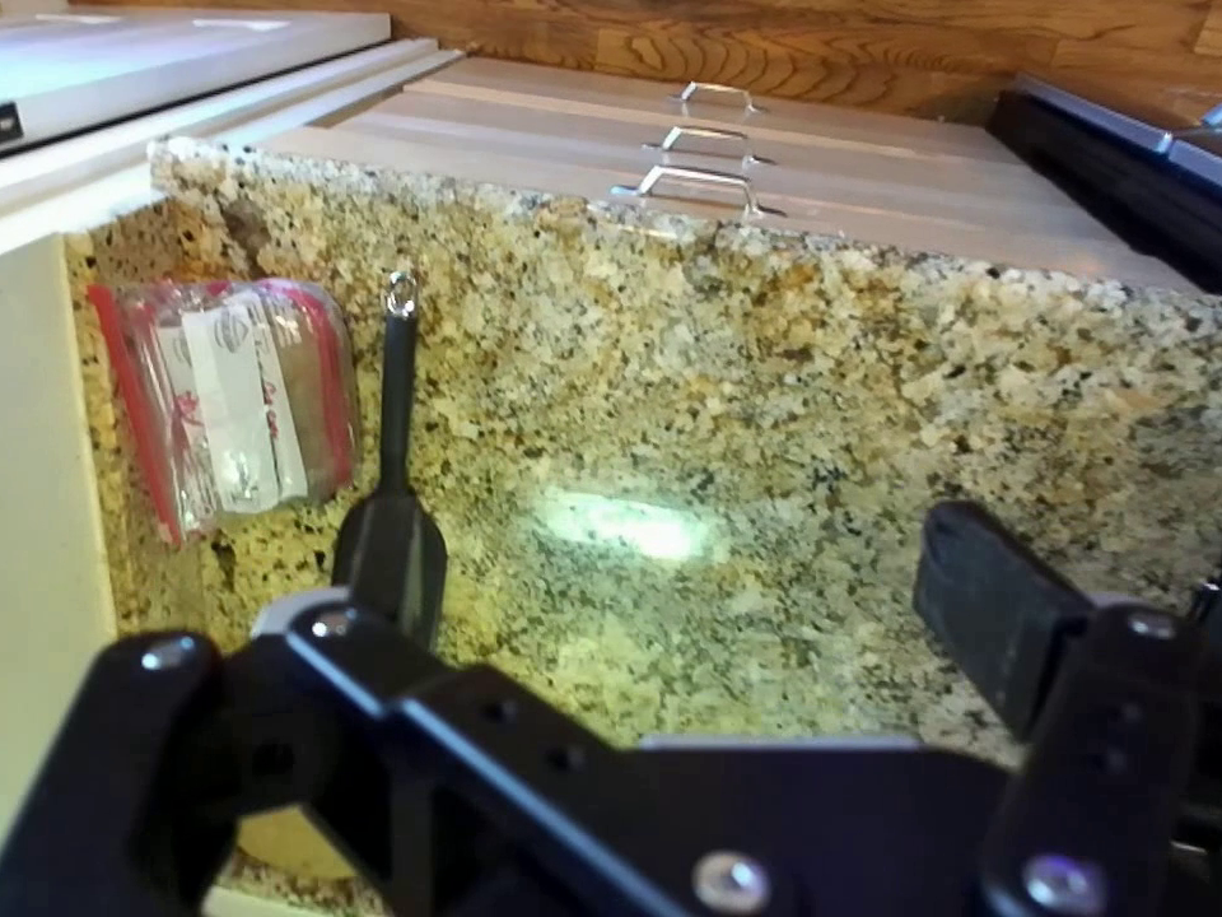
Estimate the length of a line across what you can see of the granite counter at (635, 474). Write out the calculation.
Physical size ≈ 77.3 cm
Edges: (86, 389), (1212, 565)
Apparent size = sqrt((1212 - 86)^2 + (565 - 389)^2) = 1140 px
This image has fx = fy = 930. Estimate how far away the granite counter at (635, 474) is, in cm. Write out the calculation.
Depth = focal length * physical size / apparent size = 930 * 77.3 / 1140 = 63.1 cm
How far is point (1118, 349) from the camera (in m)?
0.579
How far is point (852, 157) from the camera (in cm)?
95.8
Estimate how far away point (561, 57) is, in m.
1.478
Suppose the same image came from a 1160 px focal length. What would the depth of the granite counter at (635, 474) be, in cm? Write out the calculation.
Depth = focal length * physical size / apparent size = 1160 * 77.3 / 1140 = 78.7 cm
